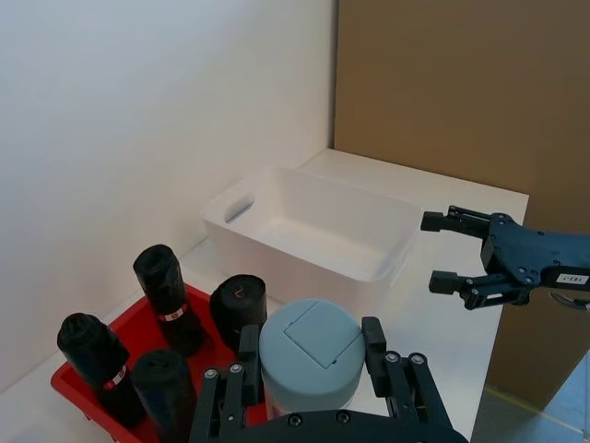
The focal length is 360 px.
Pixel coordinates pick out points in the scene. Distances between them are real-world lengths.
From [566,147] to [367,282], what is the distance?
55.9cm

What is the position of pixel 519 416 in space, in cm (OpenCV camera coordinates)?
(64.2, 57.7, 103.7)

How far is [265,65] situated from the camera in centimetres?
68.3

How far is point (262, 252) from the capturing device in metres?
0.490

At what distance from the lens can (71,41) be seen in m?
0.396

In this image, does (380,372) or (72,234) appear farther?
(72,234)

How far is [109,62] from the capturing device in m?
0.436

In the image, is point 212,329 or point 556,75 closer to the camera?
point 212,329

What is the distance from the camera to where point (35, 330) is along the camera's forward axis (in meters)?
0.450

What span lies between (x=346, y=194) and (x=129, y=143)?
0.337 metres

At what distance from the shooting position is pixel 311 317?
0.174 meters

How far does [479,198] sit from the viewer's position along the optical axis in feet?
2.506

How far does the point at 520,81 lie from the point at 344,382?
2.428 ft

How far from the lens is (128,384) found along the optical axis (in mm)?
367

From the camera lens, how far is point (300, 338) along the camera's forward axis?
0.168 m

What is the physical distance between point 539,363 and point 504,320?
0.150m

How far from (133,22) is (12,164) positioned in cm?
22.0

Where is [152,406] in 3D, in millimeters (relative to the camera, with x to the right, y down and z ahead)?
(-110, 146, 276)

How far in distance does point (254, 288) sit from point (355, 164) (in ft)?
2.017

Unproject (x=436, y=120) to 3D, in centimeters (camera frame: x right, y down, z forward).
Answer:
(30.9, -21.1, 79.9)

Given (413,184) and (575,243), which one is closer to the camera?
(575,243)

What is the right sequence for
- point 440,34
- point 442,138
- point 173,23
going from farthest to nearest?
point 442,138 → point 440,34 → point 173,23

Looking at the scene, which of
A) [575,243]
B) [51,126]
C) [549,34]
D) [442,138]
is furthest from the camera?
[442,138]
